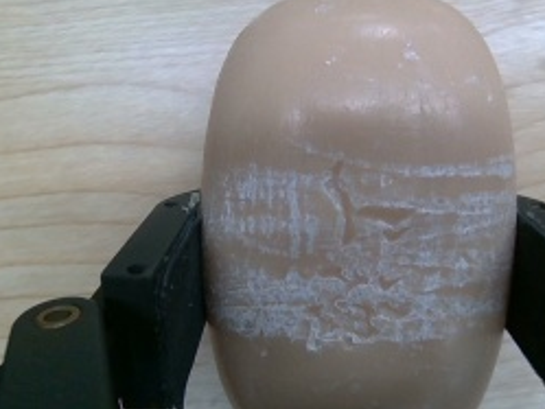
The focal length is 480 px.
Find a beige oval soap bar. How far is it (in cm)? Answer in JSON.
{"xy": [357, 178], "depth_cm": 6.8}
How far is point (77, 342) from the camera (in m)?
0.06
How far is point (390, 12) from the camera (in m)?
0.07
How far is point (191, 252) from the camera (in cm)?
7.8
